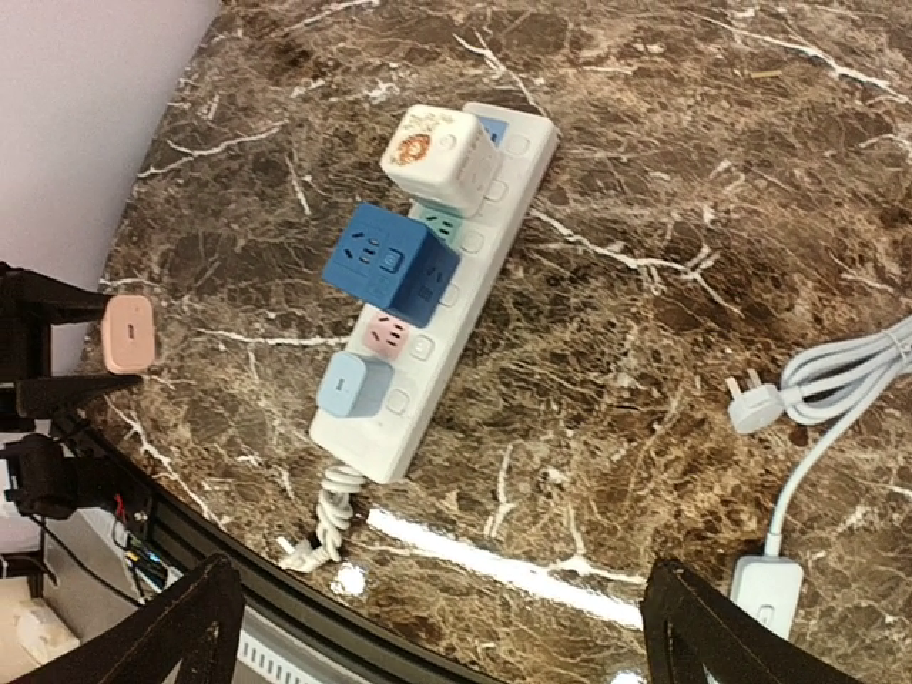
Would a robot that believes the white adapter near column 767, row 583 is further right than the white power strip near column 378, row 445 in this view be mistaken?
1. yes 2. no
2. no
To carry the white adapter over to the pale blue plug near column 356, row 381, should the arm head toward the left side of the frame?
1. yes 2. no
1. yes
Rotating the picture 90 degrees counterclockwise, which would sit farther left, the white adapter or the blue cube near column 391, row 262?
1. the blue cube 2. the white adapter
1. the blue cube
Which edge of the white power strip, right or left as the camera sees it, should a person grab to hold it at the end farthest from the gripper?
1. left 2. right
1. left
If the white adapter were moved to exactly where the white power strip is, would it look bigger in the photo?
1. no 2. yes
1. no
